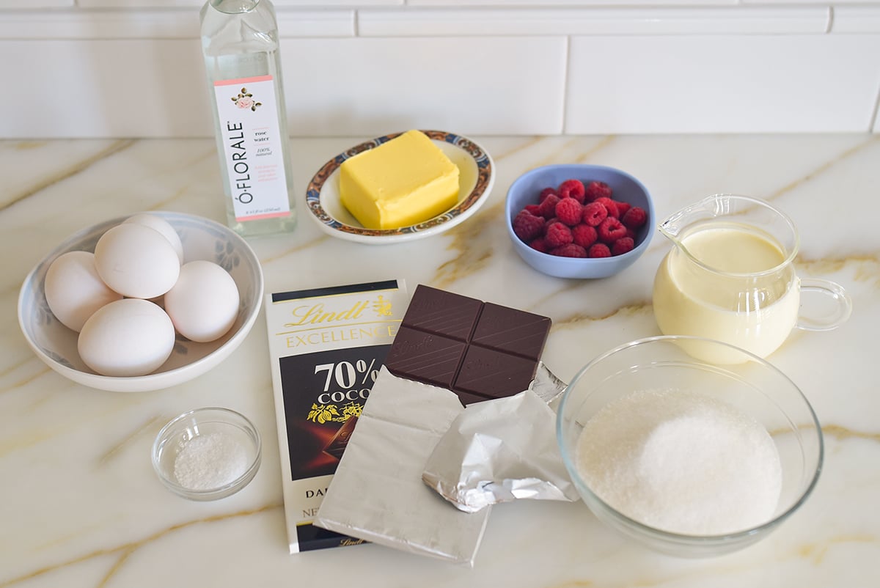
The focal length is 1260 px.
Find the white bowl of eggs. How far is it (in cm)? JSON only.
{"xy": [141, 300], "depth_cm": 74.7}
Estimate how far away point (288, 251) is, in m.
0.864
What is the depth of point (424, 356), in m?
0.761
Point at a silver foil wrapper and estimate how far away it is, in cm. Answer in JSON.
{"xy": [395, 476], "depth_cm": 69.5}
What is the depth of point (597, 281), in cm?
83.2
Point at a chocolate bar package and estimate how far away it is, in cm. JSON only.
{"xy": [324, 386], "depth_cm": 75.8}
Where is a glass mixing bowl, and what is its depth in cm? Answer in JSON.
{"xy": [714, 384], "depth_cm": 73.7}
